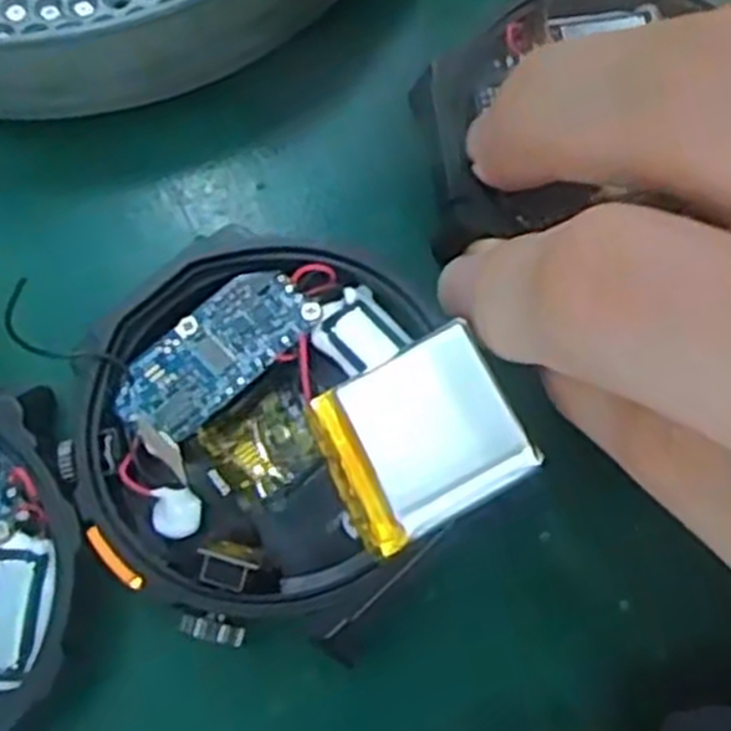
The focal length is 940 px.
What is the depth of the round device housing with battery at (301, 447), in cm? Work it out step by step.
Edges: (412, 287), (129, 586)
Physical span ≈ 5.1 cm
Span in pixels = √((412 - 129)² + (586 - 287)²) = 412 px
Distance = focal length · physical span / span in pixels = 940 · 5.1 / 412 = 11.6 cm
